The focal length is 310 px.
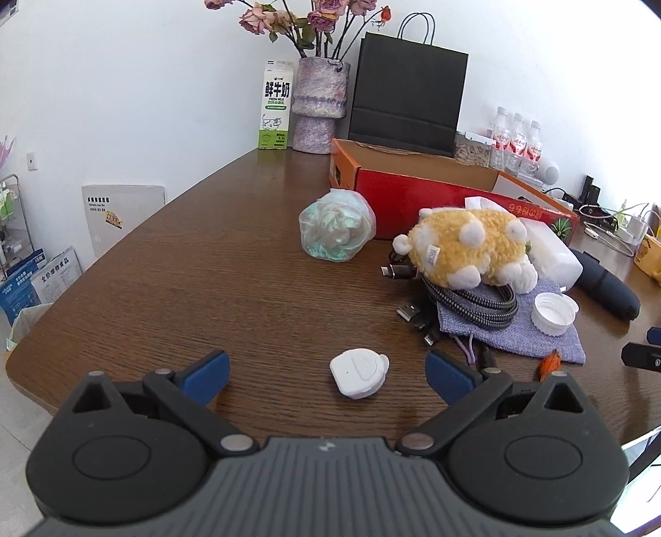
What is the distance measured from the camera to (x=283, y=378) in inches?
6.29

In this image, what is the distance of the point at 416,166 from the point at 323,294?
0.369 m

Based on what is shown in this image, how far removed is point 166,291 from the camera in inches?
8.21

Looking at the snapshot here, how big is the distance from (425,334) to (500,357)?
0.196ft

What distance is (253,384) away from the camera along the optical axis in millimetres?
154

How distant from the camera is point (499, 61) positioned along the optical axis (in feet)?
1.994

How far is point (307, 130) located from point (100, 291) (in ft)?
2.040

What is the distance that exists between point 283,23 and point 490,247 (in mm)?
712

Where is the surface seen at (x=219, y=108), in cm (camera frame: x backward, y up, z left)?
(-75.0, 48.2, 31.2)

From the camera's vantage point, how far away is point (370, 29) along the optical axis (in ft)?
1.997

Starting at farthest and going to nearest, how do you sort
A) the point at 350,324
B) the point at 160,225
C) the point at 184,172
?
the point at 184,172, the point at 160,225, the point at 350,324

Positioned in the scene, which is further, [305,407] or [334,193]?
[334,193]

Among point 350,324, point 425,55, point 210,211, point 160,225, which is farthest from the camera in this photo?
point 425,55

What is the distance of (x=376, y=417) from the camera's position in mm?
145

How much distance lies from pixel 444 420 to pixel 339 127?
0.774 meters

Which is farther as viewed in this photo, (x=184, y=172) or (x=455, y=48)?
(x=184, y=172)

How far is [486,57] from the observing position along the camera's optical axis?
609 mm

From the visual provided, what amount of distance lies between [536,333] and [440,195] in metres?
0.162

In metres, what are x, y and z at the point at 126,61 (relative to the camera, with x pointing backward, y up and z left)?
(-0.651, 0.694, 0.652)

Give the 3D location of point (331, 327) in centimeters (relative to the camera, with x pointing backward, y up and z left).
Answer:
(-19.9, -3.3, -0.2)

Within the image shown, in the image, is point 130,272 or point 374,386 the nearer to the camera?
point 374,386

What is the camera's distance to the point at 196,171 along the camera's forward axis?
85.2 cm

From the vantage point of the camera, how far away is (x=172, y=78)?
2.285ft
